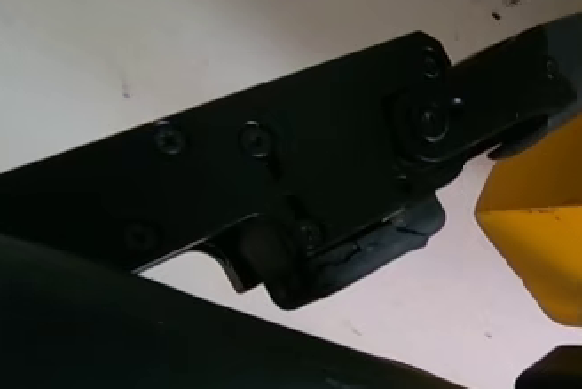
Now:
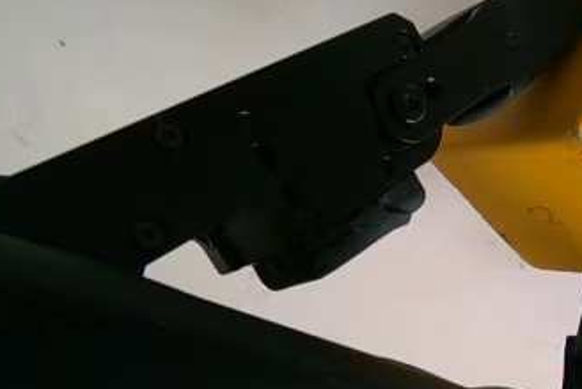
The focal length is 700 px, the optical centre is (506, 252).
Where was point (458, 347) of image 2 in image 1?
out of view
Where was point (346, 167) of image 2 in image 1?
on the gripper
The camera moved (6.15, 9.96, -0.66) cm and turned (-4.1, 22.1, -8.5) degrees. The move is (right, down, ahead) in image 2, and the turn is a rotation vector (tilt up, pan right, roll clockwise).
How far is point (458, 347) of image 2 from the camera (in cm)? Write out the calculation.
Match in image 1: out of view, so can't triangulate
Estimated depth ≈ 45.9 cm
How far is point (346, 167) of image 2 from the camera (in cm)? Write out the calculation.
Match in image 1: it moves with the camera, so can't triangulate
Estimated depth ≈ 8.9 cm
